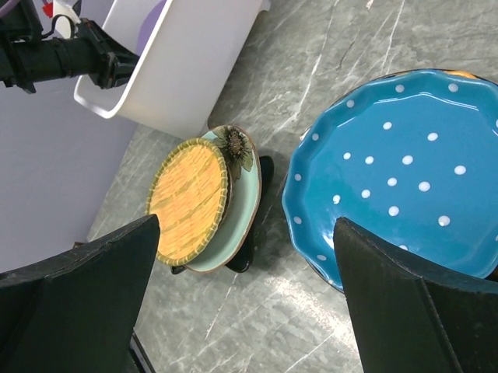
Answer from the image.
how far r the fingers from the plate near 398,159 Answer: About 17.7cm.
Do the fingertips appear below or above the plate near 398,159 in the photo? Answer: Below.
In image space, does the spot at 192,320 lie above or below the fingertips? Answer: Below.
